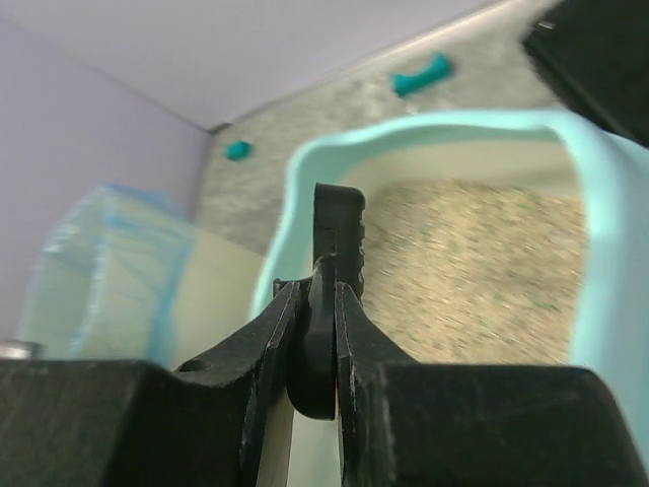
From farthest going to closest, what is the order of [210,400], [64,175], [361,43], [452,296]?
[64,175]
[361,43]
[452,296]
[210,400]

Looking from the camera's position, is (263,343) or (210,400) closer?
(210,400)

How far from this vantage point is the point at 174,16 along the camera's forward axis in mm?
595

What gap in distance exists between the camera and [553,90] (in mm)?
383

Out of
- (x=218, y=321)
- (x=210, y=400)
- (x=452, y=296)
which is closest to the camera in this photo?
(x=210, y=400)

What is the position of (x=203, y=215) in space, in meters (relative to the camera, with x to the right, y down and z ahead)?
(-0.263, -0.053, 0.810)

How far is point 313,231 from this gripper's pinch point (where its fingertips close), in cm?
6.0

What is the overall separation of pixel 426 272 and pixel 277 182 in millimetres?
345

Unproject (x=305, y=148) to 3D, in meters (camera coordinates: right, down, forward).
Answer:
(-0.025, -0.087, 0.372)

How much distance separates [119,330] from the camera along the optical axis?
372 millimetres

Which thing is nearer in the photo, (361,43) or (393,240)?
(393,240)

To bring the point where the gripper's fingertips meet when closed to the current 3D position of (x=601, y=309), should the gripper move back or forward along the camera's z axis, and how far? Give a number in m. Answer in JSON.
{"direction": "forward", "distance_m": 0.063}

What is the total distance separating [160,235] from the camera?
16.96 inches

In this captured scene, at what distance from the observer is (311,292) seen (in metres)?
0.137

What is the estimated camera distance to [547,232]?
1.224 ft

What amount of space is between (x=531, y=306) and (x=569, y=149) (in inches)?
7.19

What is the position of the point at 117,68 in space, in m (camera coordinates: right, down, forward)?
(-0.402, -0.322, 0.735)

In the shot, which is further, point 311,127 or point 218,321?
point 311,127

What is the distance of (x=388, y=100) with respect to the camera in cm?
57.4

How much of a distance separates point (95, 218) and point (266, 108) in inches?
16.03

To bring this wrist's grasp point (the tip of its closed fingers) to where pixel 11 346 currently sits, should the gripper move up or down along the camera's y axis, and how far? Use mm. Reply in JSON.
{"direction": "down", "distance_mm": 59}

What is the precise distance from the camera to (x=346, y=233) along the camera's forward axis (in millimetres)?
208

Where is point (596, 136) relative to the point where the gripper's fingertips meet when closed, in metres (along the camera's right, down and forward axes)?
(0.154, -0.078, 0.073)

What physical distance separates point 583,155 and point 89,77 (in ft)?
2.722

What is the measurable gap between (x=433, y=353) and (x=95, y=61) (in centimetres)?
76.5

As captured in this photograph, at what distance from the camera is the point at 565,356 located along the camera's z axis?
1.093ft
